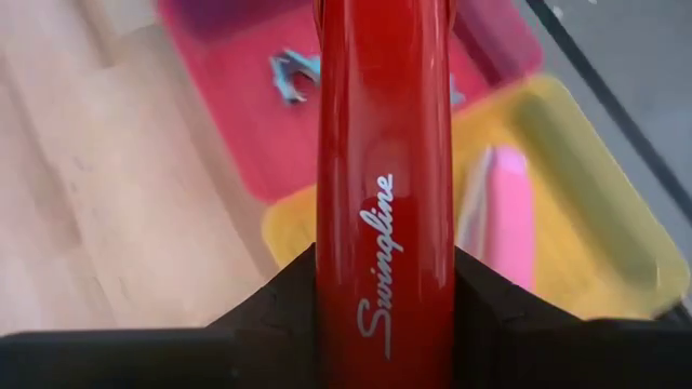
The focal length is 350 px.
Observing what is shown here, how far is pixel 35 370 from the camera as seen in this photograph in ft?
0.12

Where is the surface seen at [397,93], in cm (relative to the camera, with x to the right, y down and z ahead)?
(1.2, -2.2, 7.6)

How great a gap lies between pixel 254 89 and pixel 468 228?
0.733 feet

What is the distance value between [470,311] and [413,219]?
0.02 meters

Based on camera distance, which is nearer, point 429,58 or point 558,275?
point 429,58

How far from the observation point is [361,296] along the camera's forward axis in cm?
6.9

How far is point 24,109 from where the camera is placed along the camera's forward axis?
11.70 inches

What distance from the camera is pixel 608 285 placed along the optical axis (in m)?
0.29

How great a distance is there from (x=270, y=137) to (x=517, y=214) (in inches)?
8.19

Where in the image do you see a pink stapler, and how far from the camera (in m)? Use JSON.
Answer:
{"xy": [503, 216], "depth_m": 0.247}

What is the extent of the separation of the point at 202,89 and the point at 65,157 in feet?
0.41

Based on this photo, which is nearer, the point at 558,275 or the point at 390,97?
the point at 390,97

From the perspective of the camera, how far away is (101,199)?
286mm

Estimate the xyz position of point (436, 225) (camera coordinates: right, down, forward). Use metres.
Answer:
(0.019, 0.006, 0.072)

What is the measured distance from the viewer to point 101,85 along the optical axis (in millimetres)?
307

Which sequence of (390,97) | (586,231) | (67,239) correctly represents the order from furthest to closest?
1. (586,231)
2. (67,239)
3. (390,97)

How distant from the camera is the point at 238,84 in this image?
318 millimetres

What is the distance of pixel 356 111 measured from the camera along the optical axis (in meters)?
0.08
